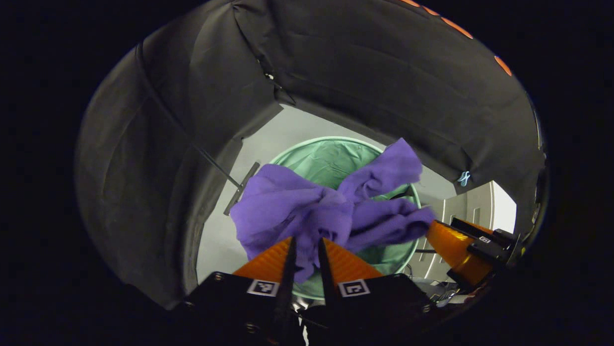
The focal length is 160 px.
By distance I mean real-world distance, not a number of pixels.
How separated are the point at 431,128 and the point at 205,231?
4.447 ft

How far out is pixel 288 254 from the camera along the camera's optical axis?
11.1 cm

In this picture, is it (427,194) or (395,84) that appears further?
(427,194)

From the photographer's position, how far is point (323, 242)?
0.442 feet

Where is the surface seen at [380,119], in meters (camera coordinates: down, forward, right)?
(-0.342, 0.773, 0.409)

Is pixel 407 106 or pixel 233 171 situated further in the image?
pixel 233 171

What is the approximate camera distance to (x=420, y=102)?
50.3 cm

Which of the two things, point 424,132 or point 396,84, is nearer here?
point 396,84

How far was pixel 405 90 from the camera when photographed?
492 millimetres

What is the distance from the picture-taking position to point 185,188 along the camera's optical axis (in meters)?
0.616

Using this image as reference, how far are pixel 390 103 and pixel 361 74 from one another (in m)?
0.219

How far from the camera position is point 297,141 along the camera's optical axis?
91.2 centimetres

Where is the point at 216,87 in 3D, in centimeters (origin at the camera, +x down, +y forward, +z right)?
(-42.2, 51.6, -40.0)

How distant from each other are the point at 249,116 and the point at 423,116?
3.113ft

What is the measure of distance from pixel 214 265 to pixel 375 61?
1.306 m

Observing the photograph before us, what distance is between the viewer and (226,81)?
1.769 ft

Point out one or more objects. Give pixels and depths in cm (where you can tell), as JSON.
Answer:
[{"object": "pale floor", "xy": [215, 240], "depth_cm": 66.4}, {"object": "purple garment", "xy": [310, 211]}, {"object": "round green laundry hamper", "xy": [329, 161]}]

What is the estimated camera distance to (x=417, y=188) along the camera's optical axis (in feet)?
2.639
